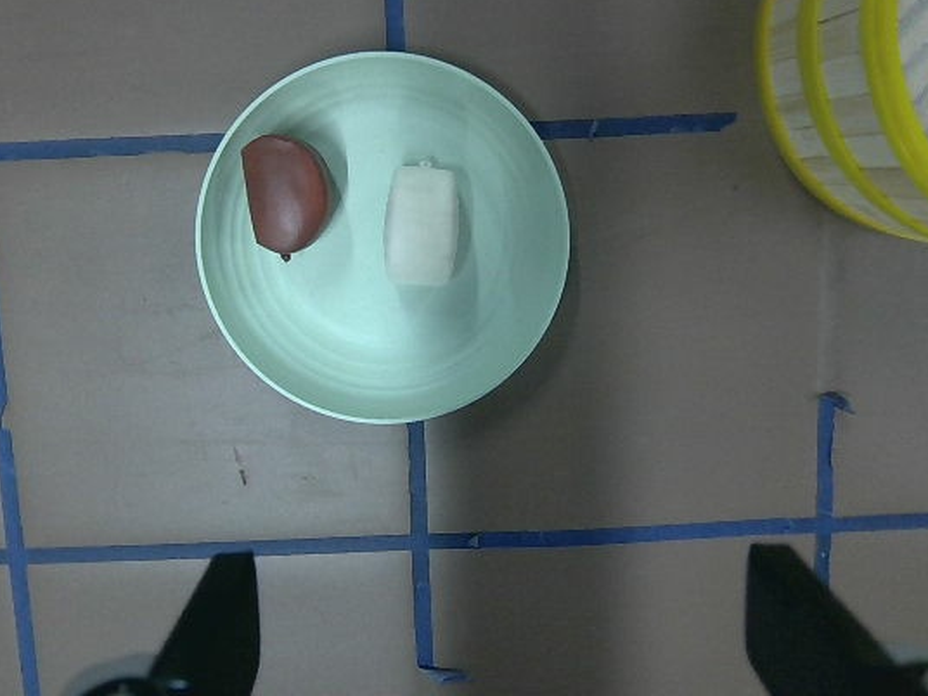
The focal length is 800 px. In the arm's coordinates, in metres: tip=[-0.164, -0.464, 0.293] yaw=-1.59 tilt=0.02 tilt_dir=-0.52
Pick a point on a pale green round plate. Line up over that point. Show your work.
Pale green round plate: at (362, 348)
Going straight down, the gripper lands at: (454, 336)
Gap right in the picture ≈ -0.052 m
Gap up in the picture ≈ -0.006 m
Picture right, in the arm's axes = (cos(yaw), sin(yaw)) = (cos(-1.59), sin(-1.59)) = (-0.019, -1.000)
Picture up, in the arm's axes = (-sin(yaw), cos(yaw)) = (1.000, -0.019)
Move = gap right × picture right + gap up × picture up = -0.052 × (-0.019, -1.000) + (-0.006) × (1.000, -0.019) = (-0.005, 0.052) m
Target = tip + move = (-0.164, -0.464) + (-0.005, 0.052) = (-0.169, -0.412) m
Distance to move = √((-0.005)² + 0.052²) = 0.052 m
Already lined up (within 0.02 m)? 0.052 ≥ 0.02, so no
